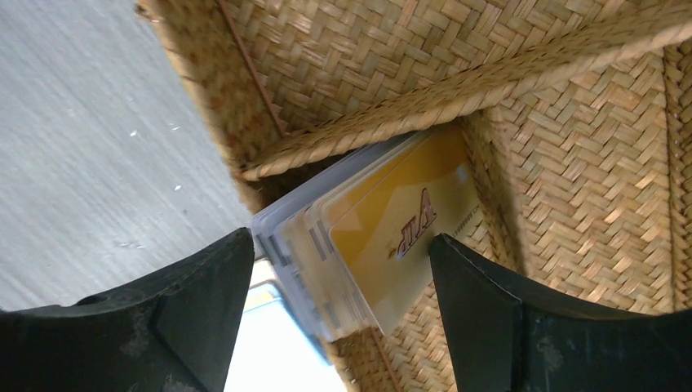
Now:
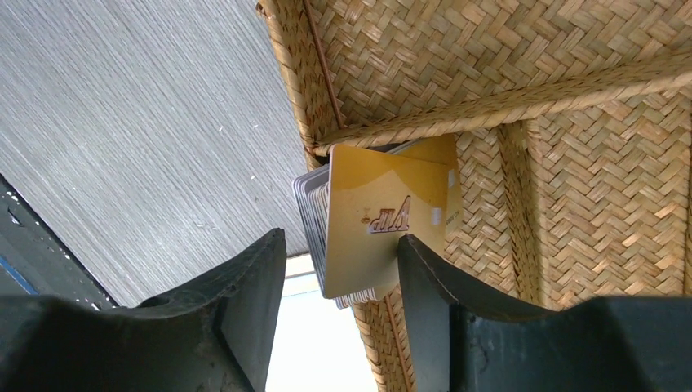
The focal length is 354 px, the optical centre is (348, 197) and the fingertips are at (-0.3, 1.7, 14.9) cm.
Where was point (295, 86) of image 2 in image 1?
[205, 101]
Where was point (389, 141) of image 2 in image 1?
[329, 153]
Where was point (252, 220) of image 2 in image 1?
[183, 235]
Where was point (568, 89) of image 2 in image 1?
[530, 64]
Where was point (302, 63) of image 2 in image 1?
[218, 70]
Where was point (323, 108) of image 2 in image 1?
[256, 118]
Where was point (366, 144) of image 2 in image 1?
[302, 161]
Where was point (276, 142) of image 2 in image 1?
[201, 147]
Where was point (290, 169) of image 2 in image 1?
[220, 177]
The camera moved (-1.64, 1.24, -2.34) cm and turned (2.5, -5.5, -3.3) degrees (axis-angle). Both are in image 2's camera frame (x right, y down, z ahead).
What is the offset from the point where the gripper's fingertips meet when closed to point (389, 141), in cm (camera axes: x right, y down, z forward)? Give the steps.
Match in image 1: (329, 153)
Lens distortion: small
With the camera's turn undone = (329, 153) rotated by (-2.5, 5.5, 3.3) degrees = (365, 169)
Disparity in y = 169 - 141 = 28 px
Pixels from centre = 169 - 197 = -28 px
Depth = (focal length * move down - pixels from centre * move ahead) / disparity = (354 * 1.24 - (-28) * (-2.34)) / 28 = (438.96 - 65.52) / 28 = 373.44 / 28 = 13.3 cm
Right of the camera = (x - centre x) * depth / focal length = (389 - 348) * 13.3 / 354 = 1.5 cm
Down from the camera = (y - centre y) * depth / focal length = (141 - 197) * 13.3 / 354 = -2.1 cm
From the fingertips = (right, down, depth) - fingertips = (1.5, -2.1, 13.3) - (-0.3, 1.7, 14.9) = (1.8, -3.8, -1.6) cm
Is that point where the fingertips would close? no
